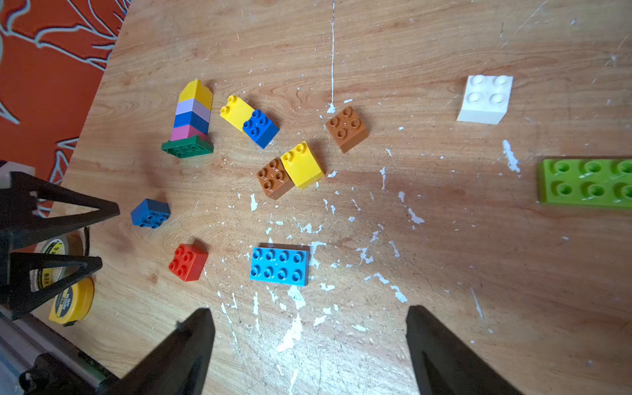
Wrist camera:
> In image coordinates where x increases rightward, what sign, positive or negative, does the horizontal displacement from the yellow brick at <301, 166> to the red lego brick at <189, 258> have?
negative
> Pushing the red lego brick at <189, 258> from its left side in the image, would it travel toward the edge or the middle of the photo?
the middle
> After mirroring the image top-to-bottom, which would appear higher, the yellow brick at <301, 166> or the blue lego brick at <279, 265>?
the blue lego brick
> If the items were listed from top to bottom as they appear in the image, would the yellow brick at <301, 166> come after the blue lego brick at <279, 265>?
no
